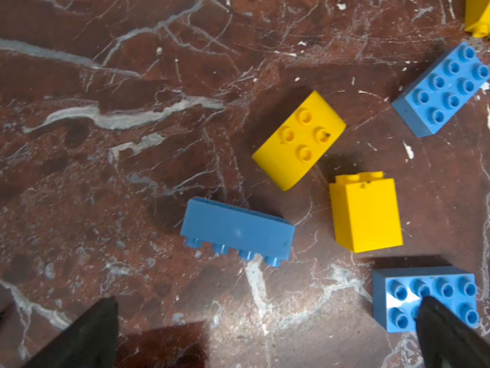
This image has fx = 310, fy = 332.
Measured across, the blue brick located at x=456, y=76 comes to 3.3 centimetres.
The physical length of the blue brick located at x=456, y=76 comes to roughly 6.8 centimetres.
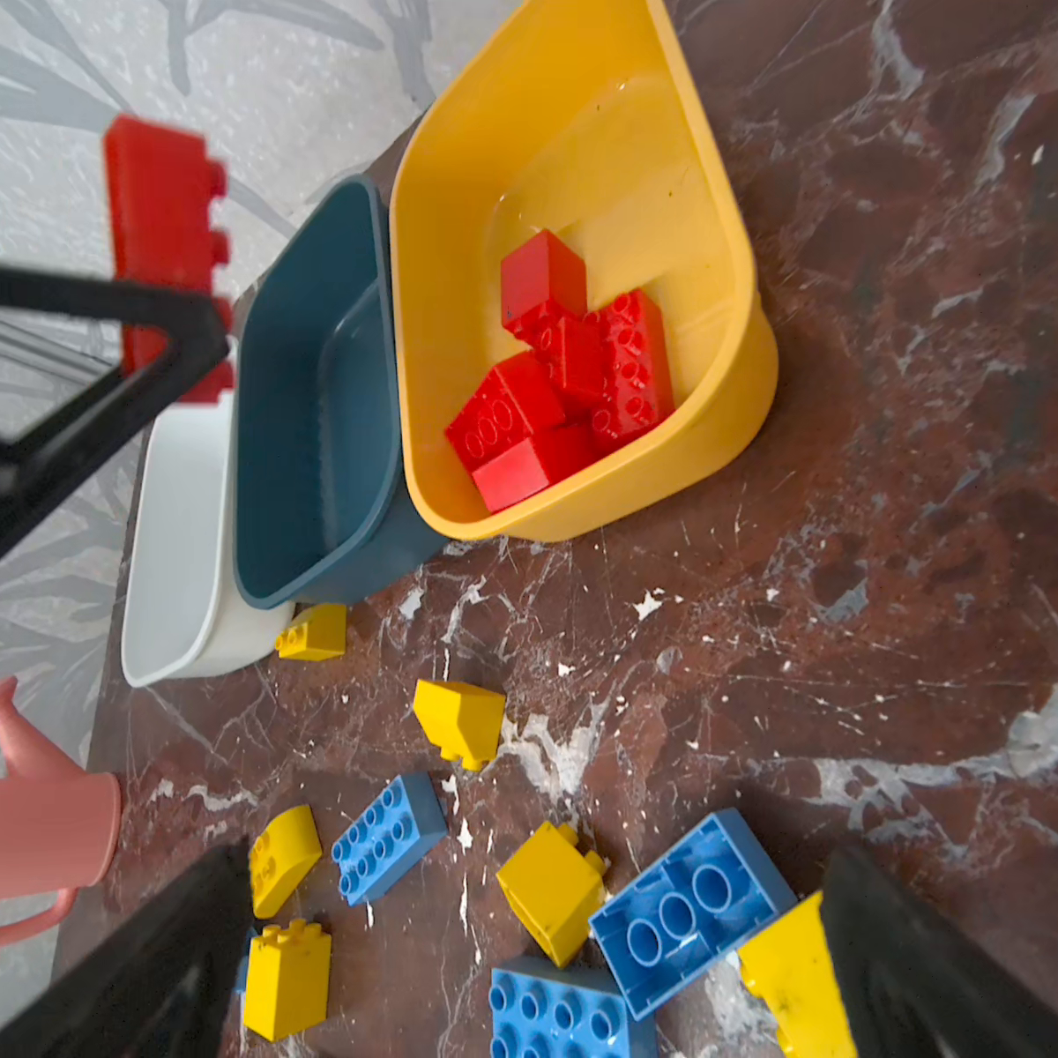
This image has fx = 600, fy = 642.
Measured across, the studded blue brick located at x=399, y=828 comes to 3.5 centimetres.
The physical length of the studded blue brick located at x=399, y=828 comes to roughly 6.6 centimetres.
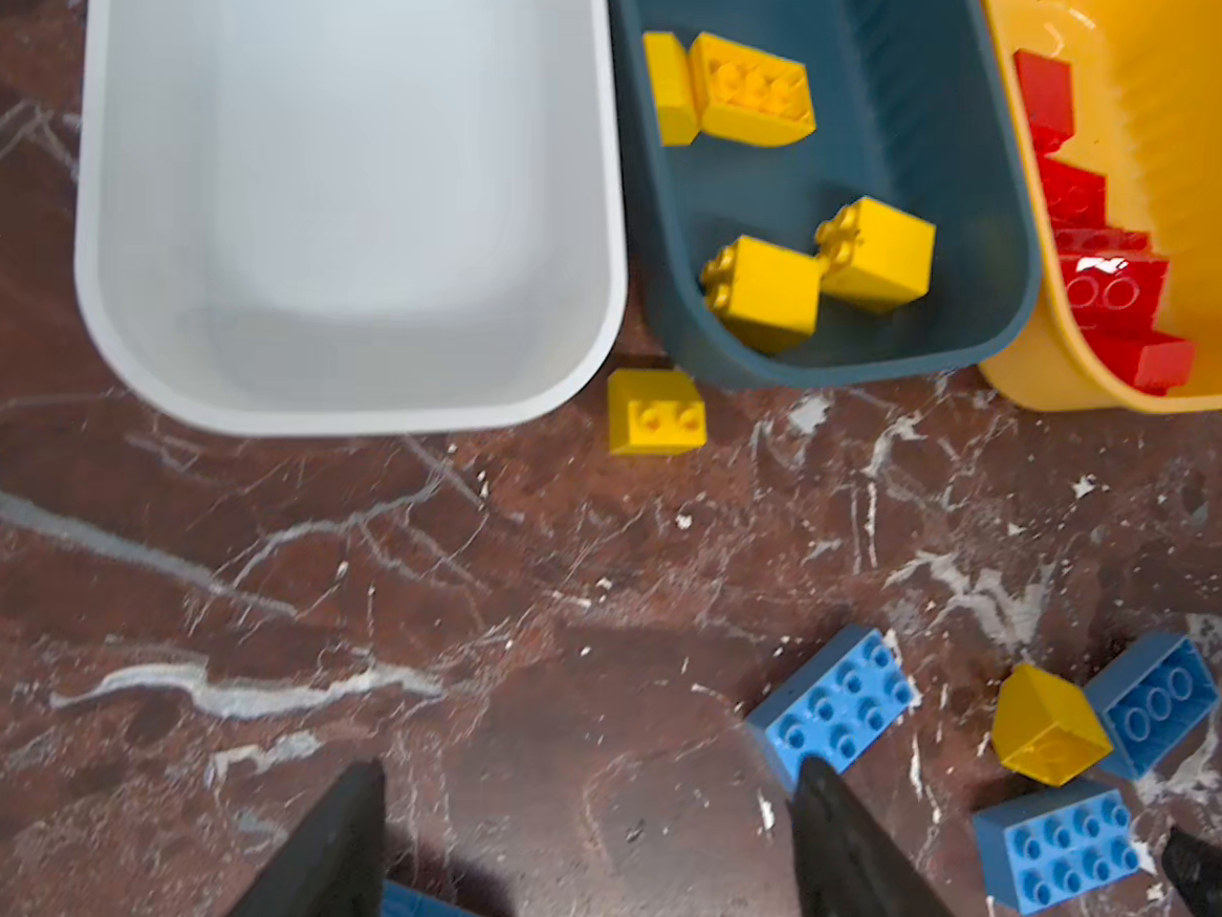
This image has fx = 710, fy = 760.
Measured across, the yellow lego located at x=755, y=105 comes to 4.1 centimetres.
